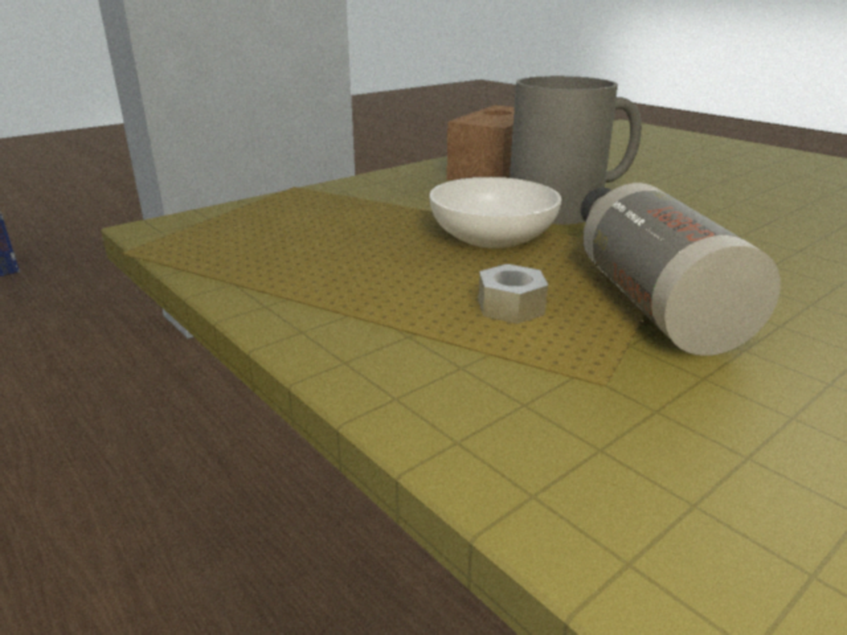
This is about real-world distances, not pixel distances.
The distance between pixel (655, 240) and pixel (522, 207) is 19 centimeters.
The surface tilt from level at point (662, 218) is 23 degrees.
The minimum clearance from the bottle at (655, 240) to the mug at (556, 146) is 6 centimeters.
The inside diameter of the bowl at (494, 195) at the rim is 10 centimeters.
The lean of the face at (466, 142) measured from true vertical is 0 degrees.
